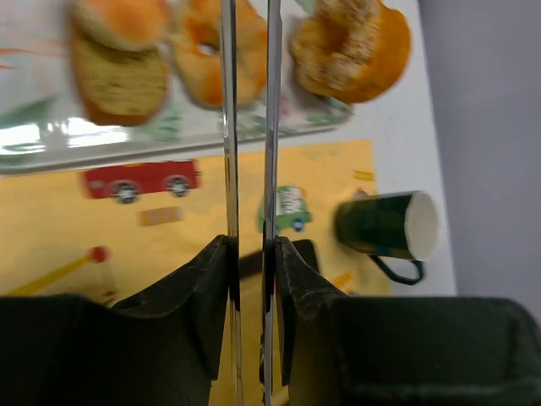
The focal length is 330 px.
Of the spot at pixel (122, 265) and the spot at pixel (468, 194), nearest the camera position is the spot at pixel (122, 265).
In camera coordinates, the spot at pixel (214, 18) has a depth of 30 cm.
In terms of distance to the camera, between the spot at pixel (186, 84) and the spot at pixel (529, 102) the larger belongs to the spot at pixel (529, 102).
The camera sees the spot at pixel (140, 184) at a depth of 29 cm.
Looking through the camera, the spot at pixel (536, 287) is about 64 cm away.
